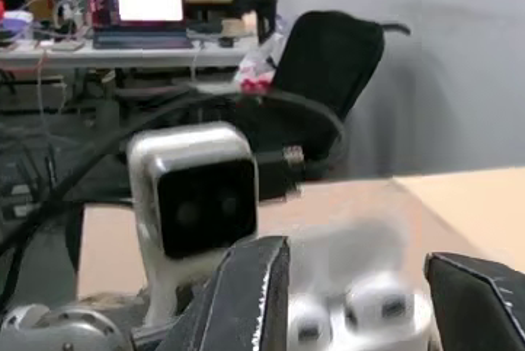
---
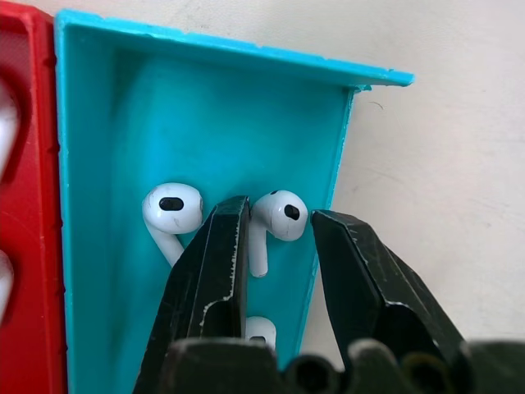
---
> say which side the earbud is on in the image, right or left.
left
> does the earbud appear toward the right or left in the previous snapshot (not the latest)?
right
